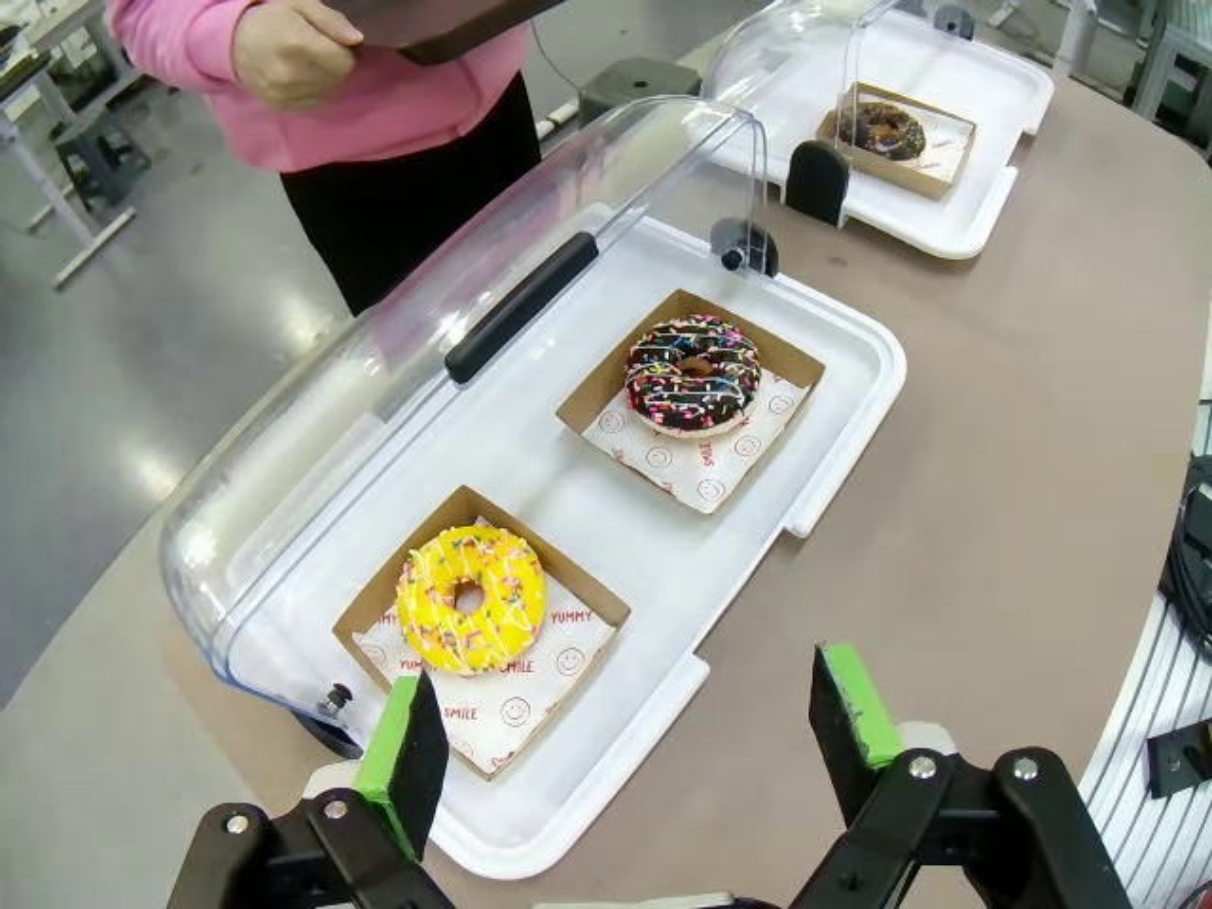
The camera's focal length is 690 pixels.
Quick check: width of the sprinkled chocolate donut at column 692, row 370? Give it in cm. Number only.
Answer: 9.1
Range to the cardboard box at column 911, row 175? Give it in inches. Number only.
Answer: 21.7
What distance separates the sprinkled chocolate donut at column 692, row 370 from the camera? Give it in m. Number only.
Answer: 0.456
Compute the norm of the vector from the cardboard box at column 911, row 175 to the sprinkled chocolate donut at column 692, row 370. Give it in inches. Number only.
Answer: 12.5
